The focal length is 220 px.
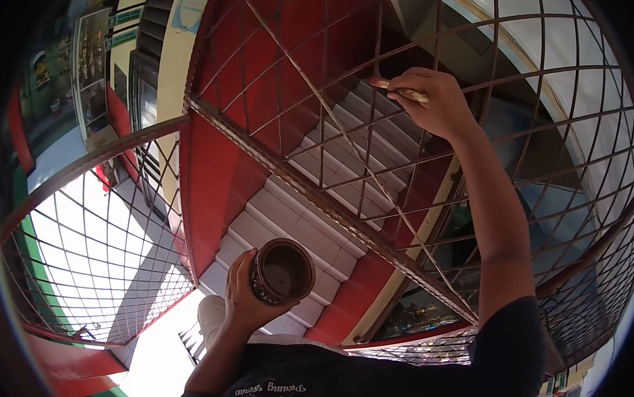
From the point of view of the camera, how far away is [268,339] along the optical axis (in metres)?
0.49

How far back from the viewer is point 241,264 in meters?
0.32

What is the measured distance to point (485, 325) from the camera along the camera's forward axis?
0.19 m

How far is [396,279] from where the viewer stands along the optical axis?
4.289 ft

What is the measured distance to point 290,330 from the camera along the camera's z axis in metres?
1.98

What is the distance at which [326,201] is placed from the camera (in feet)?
1.82

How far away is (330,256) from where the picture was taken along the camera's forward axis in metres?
2.40

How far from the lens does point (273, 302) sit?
31.3 centimetres

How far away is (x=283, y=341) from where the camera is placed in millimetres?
501

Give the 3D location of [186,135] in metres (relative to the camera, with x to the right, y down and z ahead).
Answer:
(-0.431, -0.208, 0.600)

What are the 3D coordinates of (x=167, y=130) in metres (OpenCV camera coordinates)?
(-0.453, -0.206, 0.516)

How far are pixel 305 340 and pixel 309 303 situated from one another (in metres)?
1.83

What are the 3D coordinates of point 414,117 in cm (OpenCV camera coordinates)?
(13.1, -11.0, 25.6)
